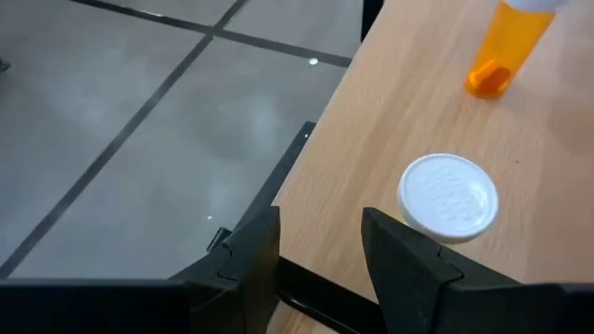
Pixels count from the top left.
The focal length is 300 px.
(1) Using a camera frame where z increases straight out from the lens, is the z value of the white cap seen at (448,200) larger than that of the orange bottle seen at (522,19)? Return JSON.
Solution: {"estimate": "no"}
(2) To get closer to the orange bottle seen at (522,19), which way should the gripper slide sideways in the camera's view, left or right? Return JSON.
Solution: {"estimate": "right"}
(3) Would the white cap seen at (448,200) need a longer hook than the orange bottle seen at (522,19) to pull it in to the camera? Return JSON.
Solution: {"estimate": "no"}
